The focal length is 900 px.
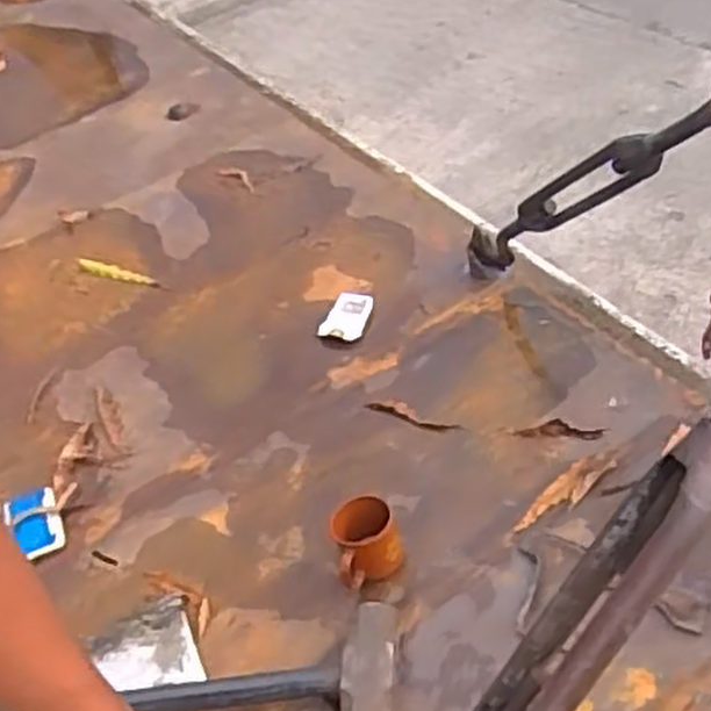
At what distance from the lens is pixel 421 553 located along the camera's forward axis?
1.121 m

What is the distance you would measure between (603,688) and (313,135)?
49.66 inches

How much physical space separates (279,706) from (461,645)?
0.705 ft

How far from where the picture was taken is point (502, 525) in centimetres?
112.0

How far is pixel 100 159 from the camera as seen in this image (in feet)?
6.549

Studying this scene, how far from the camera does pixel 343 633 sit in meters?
1.060

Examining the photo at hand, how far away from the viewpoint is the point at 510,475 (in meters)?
1.166

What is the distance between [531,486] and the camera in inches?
45.19

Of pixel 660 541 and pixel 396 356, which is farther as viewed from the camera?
pixel 396 356

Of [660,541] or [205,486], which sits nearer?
[660,541]

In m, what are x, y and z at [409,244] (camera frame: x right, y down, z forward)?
(0.097, -0.186, 1.552)

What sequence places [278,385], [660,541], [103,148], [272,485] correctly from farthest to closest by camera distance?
[103,148] > [278,385] > [272,485] > [660,541]

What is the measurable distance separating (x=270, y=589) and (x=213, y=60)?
1419 millimetres

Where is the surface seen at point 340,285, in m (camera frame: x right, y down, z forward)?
(-0.018, -0.113, 1.522)

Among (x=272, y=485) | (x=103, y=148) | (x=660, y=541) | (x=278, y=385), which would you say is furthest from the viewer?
(x=103, y=148)

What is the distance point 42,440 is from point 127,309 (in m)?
0.269

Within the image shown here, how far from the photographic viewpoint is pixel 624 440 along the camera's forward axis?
1155mm

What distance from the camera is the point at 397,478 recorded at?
4.002ft

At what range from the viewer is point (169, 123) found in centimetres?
202.6

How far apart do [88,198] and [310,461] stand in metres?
0.875

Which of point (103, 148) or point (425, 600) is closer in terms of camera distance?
point (425, 600)

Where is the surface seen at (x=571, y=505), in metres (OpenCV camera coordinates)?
(0.273, 0.191, 1.102)

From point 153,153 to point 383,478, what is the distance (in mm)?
1068
